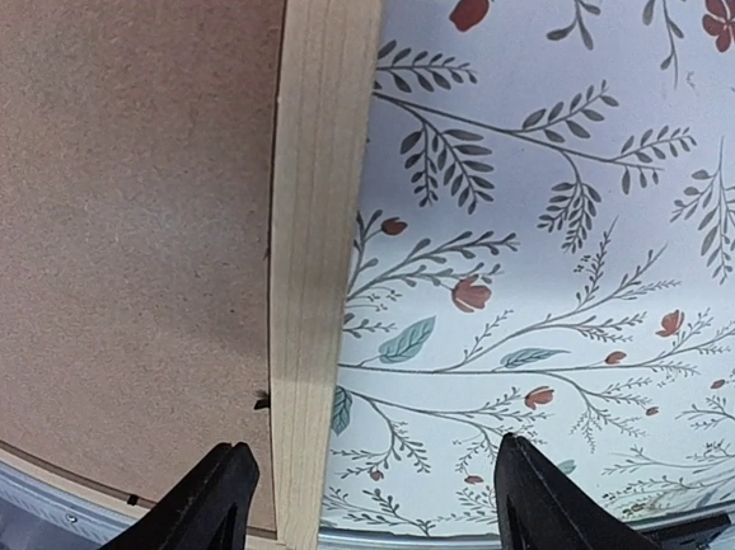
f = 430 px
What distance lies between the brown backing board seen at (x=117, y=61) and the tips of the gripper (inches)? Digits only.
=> 4.4
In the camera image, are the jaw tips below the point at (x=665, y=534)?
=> no
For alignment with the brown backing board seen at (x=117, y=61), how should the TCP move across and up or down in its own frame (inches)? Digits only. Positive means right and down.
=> -2.3, -3.5
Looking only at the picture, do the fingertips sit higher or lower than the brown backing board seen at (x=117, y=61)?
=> lower
